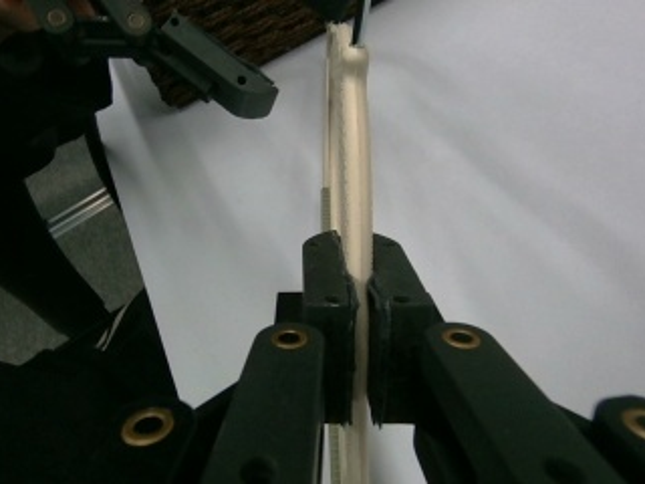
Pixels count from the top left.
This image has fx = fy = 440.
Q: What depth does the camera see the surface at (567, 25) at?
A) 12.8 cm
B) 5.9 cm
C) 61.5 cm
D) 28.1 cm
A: D
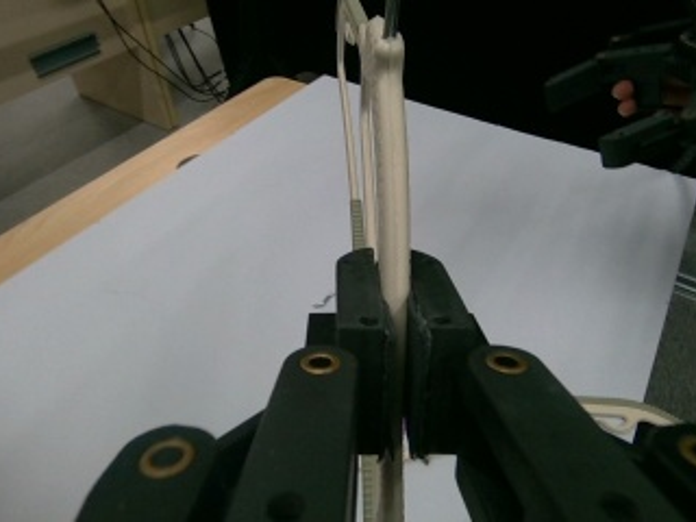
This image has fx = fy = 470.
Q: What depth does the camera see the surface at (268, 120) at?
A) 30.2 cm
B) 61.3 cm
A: B
